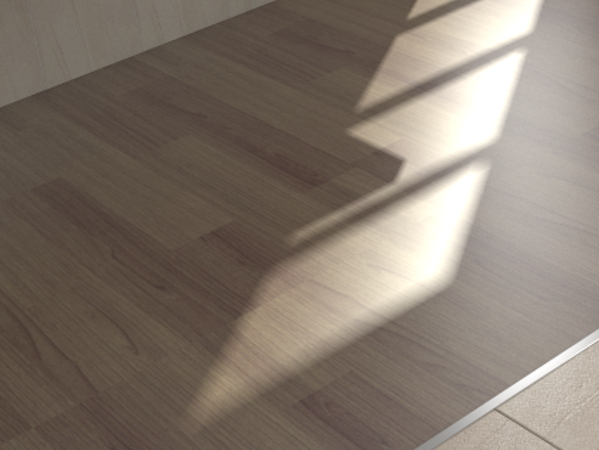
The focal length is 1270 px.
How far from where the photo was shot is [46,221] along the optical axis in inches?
108

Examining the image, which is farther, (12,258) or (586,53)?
(586,53)

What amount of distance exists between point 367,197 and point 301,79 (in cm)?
63

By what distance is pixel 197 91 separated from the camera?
127 inches

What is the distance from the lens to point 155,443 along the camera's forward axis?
209 cm

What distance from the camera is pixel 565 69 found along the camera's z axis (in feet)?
10.3

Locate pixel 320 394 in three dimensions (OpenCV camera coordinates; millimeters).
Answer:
(35, 286, 2153)

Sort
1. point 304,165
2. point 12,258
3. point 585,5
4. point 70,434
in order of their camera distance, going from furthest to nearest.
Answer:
1. point 585,5
2. point 304,165
3. point 12,258
4. point 70,434

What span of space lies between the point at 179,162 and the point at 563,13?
1.19m

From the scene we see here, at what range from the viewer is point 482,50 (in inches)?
129

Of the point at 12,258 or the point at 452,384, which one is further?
the point at 12,258

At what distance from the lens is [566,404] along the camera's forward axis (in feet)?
6.81

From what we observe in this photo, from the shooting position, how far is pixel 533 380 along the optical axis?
213cm

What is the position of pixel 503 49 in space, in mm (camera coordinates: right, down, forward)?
(523, -451, 3264)

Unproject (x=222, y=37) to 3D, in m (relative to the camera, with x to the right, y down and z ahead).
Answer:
(-0.21, -0.52, 3.51)

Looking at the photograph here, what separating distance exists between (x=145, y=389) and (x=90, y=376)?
0.37 ft

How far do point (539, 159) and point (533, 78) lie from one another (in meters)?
0.41

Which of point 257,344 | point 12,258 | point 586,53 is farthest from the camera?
point 586,53

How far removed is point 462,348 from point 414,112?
92 centimetres

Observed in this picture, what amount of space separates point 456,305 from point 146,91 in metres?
1.25

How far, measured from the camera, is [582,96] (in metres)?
3.00

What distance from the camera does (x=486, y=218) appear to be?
2.58 meters

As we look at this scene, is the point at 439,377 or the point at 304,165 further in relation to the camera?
the point at 304,165
